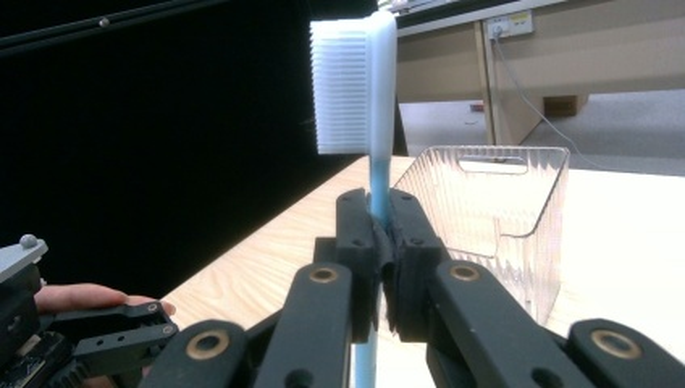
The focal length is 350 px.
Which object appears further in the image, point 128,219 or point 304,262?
point 128,219

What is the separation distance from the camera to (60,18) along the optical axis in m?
0.52

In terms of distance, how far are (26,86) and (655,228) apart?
0.77 metres

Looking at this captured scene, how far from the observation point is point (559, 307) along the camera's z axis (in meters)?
0.27

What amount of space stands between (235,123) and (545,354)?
0.74m

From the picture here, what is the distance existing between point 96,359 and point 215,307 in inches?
8.53

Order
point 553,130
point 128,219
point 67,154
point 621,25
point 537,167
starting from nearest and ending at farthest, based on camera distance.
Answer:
point 537,167, point 67,154, point 128,219, point 621,25, point 553,130

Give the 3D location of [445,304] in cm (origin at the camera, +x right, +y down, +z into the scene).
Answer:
(1.9, 2.1, 6.6)

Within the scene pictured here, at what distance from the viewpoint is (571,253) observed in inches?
12.06

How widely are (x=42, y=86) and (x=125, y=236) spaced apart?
0.26 meters

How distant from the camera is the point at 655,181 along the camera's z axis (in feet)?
1.16

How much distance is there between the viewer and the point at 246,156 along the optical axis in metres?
0.75

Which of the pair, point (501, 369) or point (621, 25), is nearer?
point (501, 369)

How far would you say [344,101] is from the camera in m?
0.08

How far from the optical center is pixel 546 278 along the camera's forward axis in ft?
0.77

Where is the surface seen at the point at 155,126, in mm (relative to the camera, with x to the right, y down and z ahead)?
(-330, -119, 620)

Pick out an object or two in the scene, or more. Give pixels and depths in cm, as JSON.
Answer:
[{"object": "bin", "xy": [495, 217], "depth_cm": 30.2}]

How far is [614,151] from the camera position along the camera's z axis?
155.6 cm
